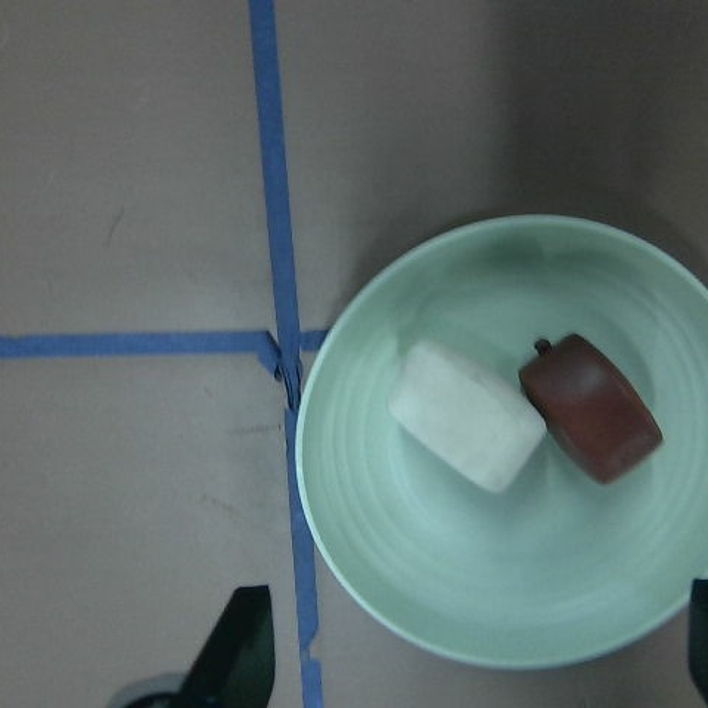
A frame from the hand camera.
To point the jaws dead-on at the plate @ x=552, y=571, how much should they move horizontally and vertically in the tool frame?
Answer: 48 mm right, then 63 mm down
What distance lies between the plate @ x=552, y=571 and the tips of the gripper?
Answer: 178 mm
